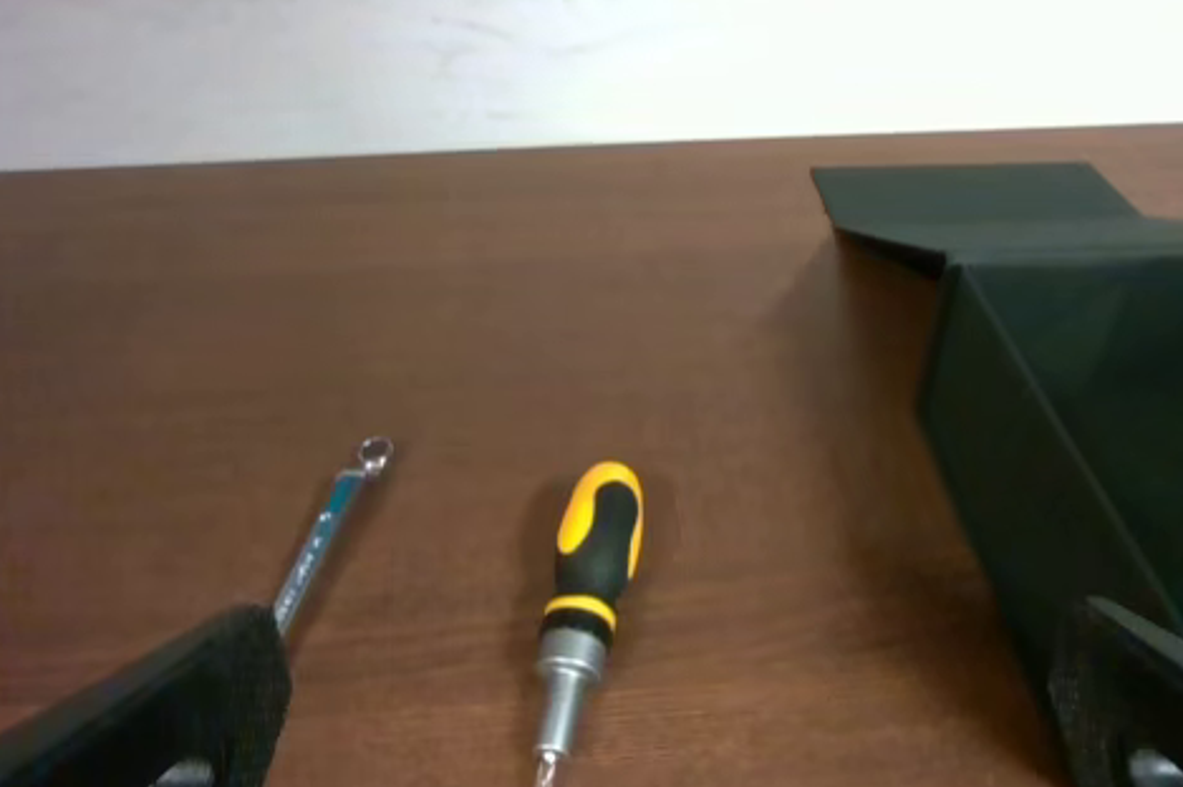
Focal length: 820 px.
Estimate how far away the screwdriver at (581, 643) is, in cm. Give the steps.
True size ≈ 10.5 cm
Edge pixels: (562, 758), (612, 462)
Size in pixels = √((612 - 562)² + (758 - 462)²) = 300 px
Depth = focal length × true size / size in pixels = 820 × 10.5 / 300 = 28.7 cm
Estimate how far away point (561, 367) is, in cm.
40.4
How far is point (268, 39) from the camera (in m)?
0.528
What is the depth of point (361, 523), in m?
0.328
